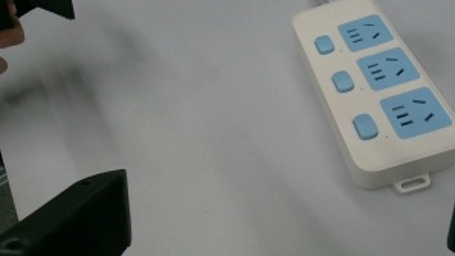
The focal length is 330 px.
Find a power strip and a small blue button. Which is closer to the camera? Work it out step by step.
Power strip: pixel (397, 128), depth: about 21.0 cm
Small blue button: pixel (341, 78), depth: about 23.8 cm
Compare the depths: 21.0 < 23.8
Answer: power strip
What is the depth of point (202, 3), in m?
0.378
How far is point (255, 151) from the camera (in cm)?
26.0
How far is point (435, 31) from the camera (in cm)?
28.1
